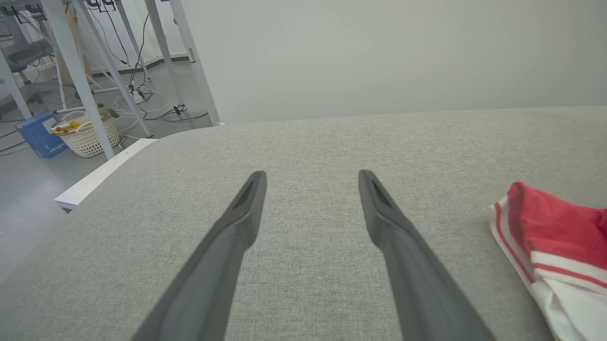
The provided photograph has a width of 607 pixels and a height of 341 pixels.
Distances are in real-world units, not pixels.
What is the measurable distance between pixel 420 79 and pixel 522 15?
0.766 feet

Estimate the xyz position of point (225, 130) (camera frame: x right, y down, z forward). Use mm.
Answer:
(-146, -59, 428)

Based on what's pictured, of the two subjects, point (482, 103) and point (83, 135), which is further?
point (83, 135)

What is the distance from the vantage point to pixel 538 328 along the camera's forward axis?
0.137 metres

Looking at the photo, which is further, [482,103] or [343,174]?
[482,103]

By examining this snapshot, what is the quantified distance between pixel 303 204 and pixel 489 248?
0.162m

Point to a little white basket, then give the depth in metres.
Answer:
(86,138), 1.084 metres

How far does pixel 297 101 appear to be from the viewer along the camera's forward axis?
2.118 ft

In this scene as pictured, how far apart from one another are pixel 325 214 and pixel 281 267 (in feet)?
0.211

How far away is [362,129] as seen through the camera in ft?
1.183

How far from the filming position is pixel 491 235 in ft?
0.619

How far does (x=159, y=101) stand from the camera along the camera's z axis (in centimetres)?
175.0

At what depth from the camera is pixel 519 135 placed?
301 mm

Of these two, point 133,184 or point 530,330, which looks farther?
point 133,184

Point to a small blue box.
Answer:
[40,135]

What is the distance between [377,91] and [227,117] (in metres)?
0.442

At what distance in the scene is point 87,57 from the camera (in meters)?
2.320

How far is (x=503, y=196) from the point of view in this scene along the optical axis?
21.8cm

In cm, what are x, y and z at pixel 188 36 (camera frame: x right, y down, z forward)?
(-29.2, -31.8, 57.6)
